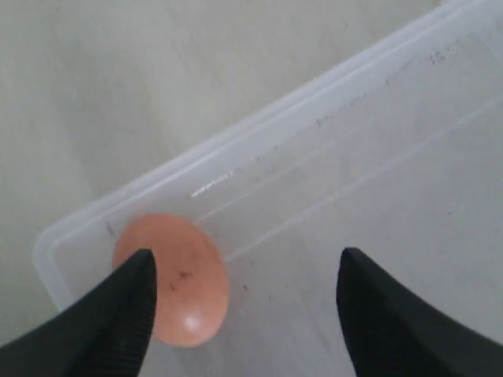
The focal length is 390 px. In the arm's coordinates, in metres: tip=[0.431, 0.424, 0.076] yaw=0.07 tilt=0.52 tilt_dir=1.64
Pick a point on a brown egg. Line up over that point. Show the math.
Brown egg: pixel (192, 283)
Spot straight below the gripper: (245, 260)
Offset right in the image ≈ -0.019 m
Offset up in the image ≈ -0.006 m
Image right, in the arm's axes = (cos(yaw), sin(yaw)) = (cos(0.07), sin(0.07)) = (0.998, 0.070)
Image up, in the arm's axes = (-sin(yaw), cos(yaw)) = (-0.070, 0.998)
Move = offset right × image right + offset up × image up = -0.019 × (0.998, 0.070) + (-0.006) × (-0.070, 0.998) = (-0.019, -0.007) m
New position = tip + move = (0.431, 0.424) + (-0.019, -0.007) = (0.412, 0.417) m
Length of the move = √((-0.019)² + (-0.007)²) = 0.02025 m
Already lined up (within 0.02 m)? 0.02025 ≥ 0.02, so no
